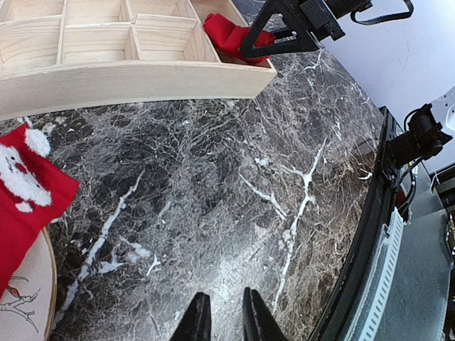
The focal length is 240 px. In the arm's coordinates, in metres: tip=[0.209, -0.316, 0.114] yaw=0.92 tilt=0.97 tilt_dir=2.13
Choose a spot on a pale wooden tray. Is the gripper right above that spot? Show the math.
Pale wooden tray: pixel (129, 79)
Where the gripper would land: (165, 290)
Error right in the picture ≈ -0.059 m
Error up in the picture ≈ 0.166 m
Picture right, in the arm's axes = (cos(yaw), sin(yaw)) = (cos(0.92), sin(0.92)) = (0.606, 0.796)
Picture up, in the arm's axes = (-sin(yaw), cos(yaw)) = (-0.796, 0.606)
Move = error right × picture right + error up × picture up = -0.059 × (0.606, 0.796) + 0.166 × (-0.796, 0.606) = (-0.168, 0.054) m
Target = tip + move = (0.209, -0.316) + (-0.168, 0.054) = (0.041, -0.262) m
Distance to move = √((-0.168)² + 0.054²) = 0.176 m
Lined up (within 0.02 m)? 0.176 ≥ 0.02, so no
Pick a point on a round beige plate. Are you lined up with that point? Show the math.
Round beige plate: pixel (32, 302)
Where the gripper would land: (165, 290)
Error right in the picture ≈ -0.101 m
Error up in the picture ≈ -0.021 m
Picture right, in the arm's axes = (cos(yaw), sin(yaw)) = (cos(0.92), sin(0.92)) = (0.606, 0.796)
Picture up, in the arm's axes = (-sin(yaw), cos(yaw)) = (-0.796, 0.606)
Move = error right × picture right + error up × picture up = -0.101 × (0.606, 0.796) + (-0.021) × (-0.796, 0.606) = (-0.044, -0.093) m
Target = tip + move = (0.209, -0.316) + (-0.044, -0.093) = (0.165, -0.409) m
Distance to move = √((-0.044)² + (-0.093)²) = 0.103 m
Lined up (within 0.02 m)? 0.103 ≥ 0.02, so no
